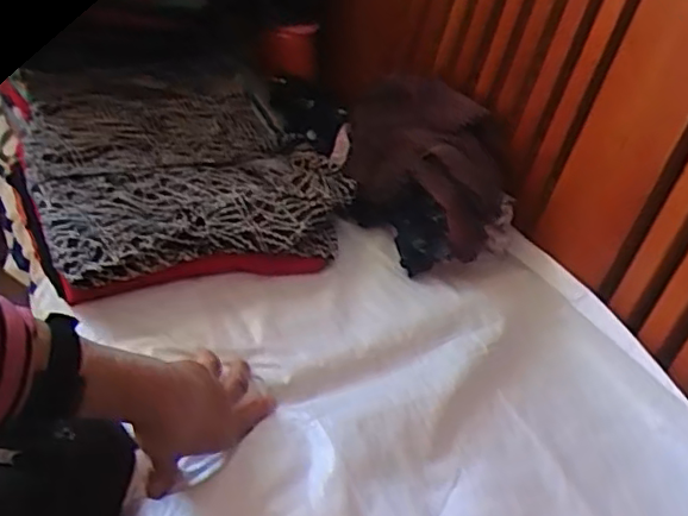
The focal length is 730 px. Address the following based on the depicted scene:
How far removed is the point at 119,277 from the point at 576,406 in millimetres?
453

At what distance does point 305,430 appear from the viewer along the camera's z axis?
0.629 meters

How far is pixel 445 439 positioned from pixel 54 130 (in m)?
0.600

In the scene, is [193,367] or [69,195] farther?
[69,195]

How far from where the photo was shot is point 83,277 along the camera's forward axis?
2.262ft

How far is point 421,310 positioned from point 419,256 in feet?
0.219

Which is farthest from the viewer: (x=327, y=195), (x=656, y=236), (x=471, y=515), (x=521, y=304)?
(x=327, y=195)

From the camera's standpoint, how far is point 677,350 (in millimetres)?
681

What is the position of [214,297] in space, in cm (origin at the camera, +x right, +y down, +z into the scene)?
(-13.1, 4.0, 73.6)

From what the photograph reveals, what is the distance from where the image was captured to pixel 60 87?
0.957 meters

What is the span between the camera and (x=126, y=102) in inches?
37.58

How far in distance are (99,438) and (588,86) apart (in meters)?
0.584

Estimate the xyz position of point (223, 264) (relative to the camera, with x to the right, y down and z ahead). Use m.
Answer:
(-0.126, 0.007, 0.760)

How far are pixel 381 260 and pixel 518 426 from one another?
0.804 ft

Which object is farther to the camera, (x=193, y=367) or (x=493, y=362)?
(x=493, y=362)

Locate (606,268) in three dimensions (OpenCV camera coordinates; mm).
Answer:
(272, 10, 753)

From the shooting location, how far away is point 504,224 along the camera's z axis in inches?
33.07

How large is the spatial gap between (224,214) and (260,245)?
49 mm

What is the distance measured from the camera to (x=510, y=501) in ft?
1.957

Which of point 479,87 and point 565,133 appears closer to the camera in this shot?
point 565,133

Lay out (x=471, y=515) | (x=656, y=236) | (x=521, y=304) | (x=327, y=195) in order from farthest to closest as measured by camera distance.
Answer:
(x=327, y=195) → (x=521, y=304) → (x=656, y=236) → (x=471, y=515)

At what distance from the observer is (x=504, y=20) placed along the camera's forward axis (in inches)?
32.75

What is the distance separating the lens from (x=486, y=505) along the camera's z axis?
590 millimetres
